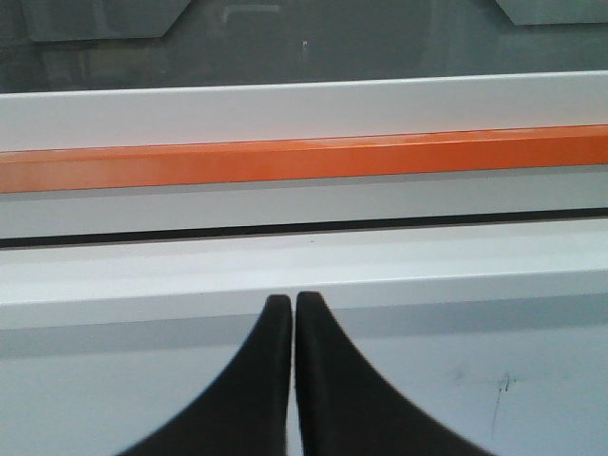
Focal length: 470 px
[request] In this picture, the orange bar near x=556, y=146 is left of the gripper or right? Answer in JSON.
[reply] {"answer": "right"}
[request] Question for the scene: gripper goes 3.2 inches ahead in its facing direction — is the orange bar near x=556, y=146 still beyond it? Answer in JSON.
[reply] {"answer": true}
